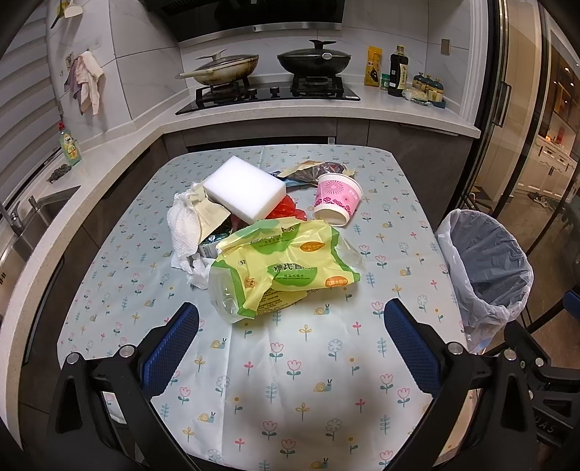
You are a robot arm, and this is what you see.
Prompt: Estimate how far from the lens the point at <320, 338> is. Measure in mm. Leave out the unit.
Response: 248

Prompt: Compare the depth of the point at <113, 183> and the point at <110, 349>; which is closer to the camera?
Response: point at <110, 349>

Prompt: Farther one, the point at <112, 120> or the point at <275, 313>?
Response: point at <112, 120>

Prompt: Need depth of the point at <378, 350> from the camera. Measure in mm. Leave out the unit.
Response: 229

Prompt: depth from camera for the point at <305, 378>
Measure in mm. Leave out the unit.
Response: 215

